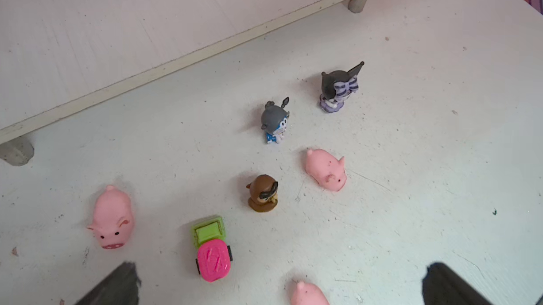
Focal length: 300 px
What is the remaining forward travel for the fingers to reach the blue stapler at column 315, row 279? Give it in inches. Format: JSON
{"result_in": null}
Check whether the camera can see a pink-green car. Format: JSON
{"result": true}
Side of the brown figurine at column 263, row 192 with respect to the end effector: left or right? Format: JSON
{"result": "left"}
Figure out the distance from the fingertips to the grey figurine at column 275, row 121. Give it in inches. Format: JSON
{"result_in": 8.5}
